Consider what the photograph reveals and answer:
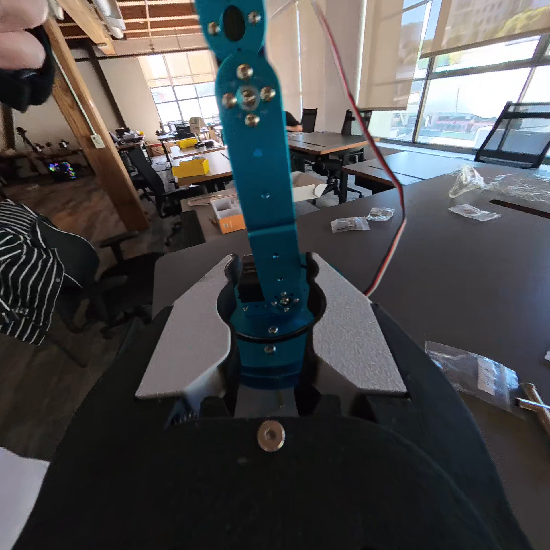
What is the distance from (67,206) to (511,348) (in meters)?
6.419

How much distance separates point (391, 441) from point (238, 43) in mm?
124

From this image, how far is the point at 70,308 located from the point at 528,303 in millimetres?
1629

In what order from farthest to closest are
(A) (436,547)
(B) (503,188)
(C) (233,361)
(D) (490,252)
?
(B) (503,188), (D) (490,252), (C) (233,361), (A) (436,547)

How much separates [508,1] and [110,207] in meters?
5.898

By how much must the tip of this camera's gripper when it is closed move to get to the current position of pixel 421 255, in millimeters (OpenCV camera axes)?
(203, -14, 164)

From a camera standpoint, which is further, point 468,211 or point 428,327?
point 468,211

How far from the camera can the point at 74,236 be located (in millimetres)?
1349

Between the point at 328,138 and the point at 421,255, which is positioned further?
the point at 328,138

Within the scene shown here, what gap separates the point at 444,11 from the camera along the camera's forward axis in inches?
110.63

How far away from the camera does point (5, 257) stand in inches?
37.79

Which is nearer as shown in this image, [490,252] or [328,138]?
[490,252]

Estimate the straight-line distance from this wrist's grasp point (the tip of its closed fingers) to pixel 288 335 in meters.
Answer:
0.053

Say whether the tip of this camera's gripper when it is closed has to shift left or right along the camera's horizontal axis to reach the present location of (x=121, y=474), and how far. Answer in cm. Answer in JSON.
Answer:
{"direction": "left", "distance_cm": 2.8}

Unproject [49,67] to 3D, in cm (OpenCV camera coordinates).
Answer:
(-13.6, -12.5, 14.0)

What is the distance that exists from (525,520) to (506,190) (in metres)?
0.507

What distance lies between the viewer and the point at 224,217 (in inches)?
51.14

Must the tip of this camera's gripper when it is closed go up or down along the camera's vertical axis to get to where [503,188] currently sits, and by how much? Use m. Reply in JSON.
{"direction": "up", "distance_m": 0.147}

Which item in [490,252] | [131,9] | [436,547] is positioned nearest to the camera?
[436,547]

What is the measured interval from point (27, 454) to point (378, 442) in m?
1.863

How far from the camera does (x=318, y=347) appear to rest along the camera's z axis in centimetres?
7.5

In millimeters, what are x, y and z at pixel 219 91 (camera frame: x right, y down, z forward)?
(-20, -66, 83)

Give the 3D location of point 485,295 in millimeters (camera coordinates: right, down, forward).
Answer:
(225, 22, 248)

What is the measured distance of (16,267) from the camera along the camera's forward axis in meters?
0.996

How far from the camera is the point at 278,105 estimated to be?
8.7 cm

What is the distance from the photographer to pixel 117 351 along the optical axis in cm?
152.6

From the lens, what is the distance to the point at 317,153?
2.329 meters
